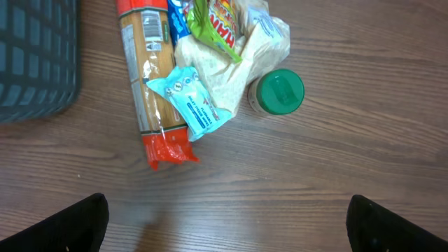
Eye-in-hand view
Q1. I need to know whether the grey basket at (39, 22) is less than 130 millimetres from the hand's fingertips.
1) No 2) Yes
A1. 1)

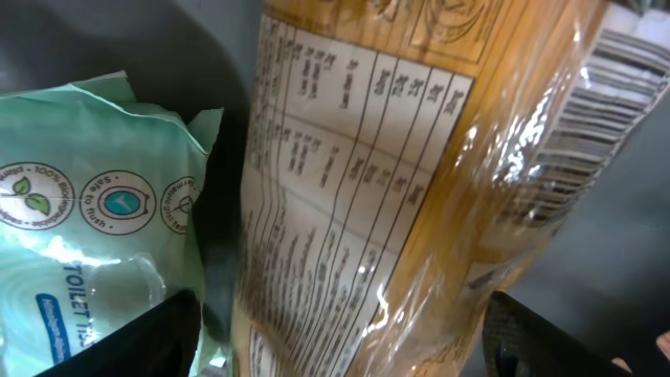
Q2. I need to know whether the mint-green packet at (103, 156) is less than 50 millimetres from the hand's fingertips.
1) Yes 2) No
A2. 2)

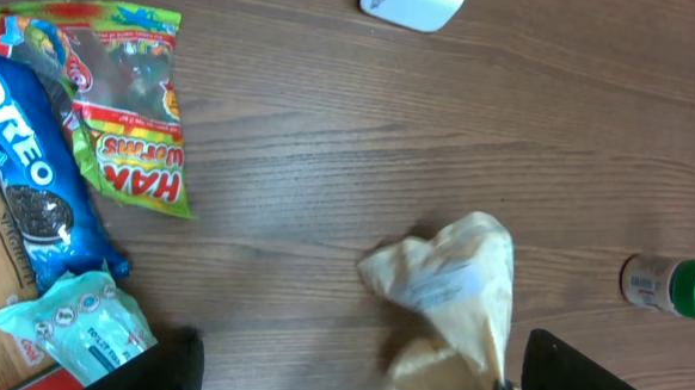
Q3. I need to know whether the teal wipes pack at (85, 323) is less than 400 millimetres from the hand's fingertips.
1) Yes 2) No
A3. 1)

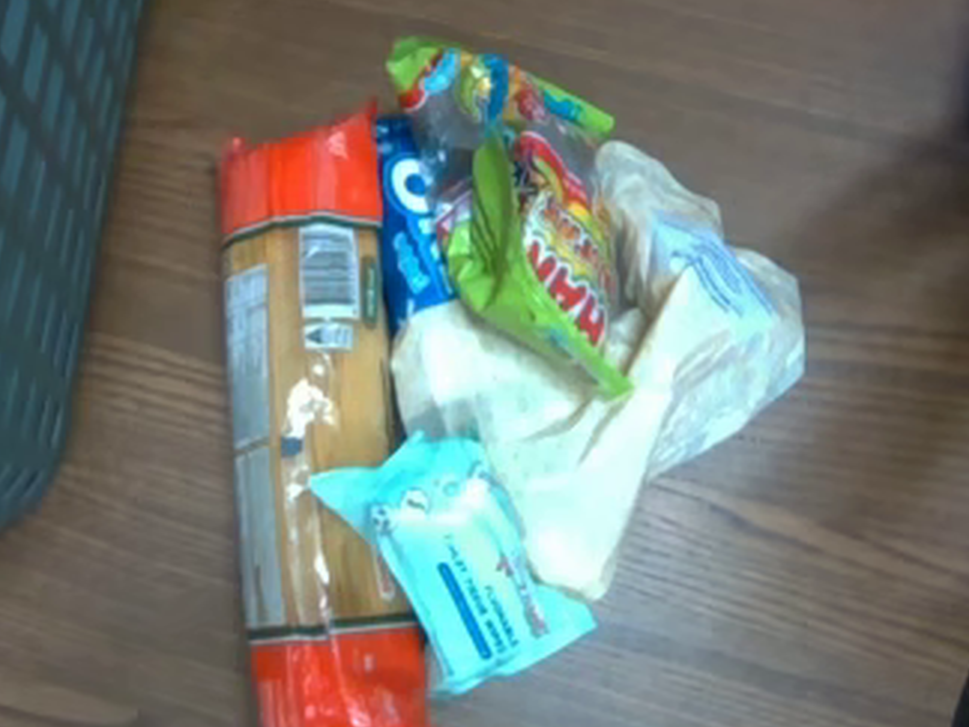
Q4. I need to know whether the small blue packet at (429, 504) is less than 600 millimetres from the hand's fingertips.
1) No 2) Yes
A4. 2)

